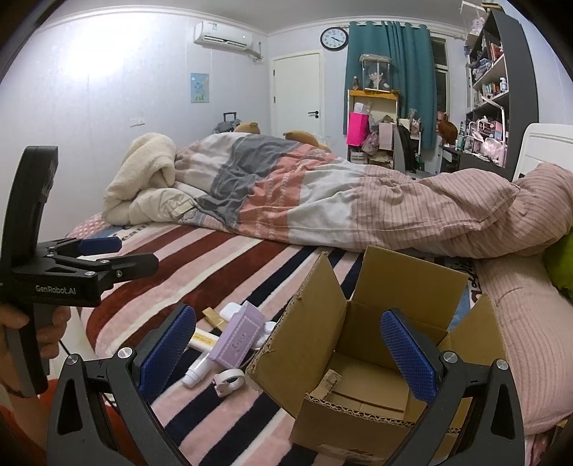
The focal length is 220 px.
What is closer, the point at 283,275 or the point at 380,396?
the point at 380,396

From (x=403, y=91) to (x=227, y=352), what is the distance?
2962 mm

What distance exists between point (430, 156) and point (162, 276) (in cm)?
291.6

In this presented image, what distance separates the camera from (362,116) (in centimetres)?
213.2

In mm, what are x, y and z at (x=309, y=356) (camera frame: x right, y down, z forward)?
(21, 101, 180)

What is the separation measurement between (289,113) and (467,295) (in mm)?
3394

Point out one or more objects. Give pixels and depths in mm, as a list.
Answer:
- open brown cardboard box [372,312]: 242 mm

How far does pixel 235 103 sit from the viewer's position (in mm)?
2531

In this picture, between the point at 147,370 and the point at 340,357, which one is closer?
the point at 147,370

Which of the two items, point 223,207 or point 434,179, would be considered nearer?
point 434,179

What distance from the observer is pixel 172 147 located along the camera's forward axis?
763 millimetres

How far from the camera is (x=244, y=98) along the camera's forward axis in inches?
103.38

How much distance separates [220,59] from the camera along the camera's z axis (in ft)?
6.672

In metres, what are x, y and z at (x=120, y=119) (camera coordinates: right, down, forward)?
(-1.614, -1.212, 1.431)

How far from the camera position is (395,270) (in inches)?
8.82

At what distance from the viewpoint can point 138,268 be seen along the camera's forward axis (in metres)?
0.135

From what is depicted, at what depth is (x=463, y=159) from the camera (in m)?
0.944

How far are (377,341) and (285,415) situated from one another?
154 millimetres
